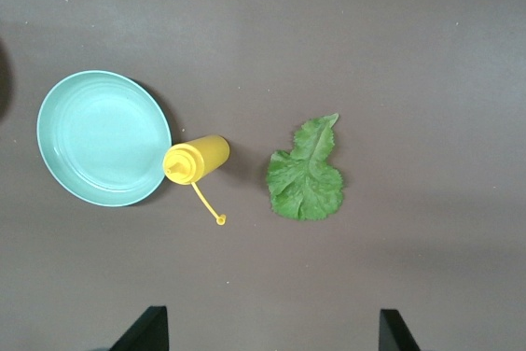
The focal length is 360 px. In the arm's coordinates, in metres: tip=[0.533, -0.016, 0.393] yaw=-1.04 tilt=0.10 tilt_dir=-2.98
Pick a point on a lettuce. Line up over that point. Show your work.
Lettuce: pixel (306, 175)
Where the gripper would land: (300, 171)
Gap right in the image ~ 0.009 m
Gap up in the image ~ -0.006 m
Image right, in the arm's axes = (cos(yaw), sin(yaw)) = (cos(-1.04), sin(-1.04)) = (0.506, -0.862)
Image up, in the arm's axes = (-sin(yaw), cos(yaw)) = (0.862, 0.506)
Move = gap right * image right + gap up * image up = 0.009 * (0.506, -0.862) + (-0.006) * (0.862, 0.506) = (-0.001, -0.011) m
New position = tip + move = (0.533, -0.016) + (-0.001, -0.011) = (0.532, -0.027) m
Distance to move = sqrt((-0.001)**2 + (-0.011)**2) = 0.011 m
Lined up before moving (within 0.02 m)? 0.011 < 0.02, so yes
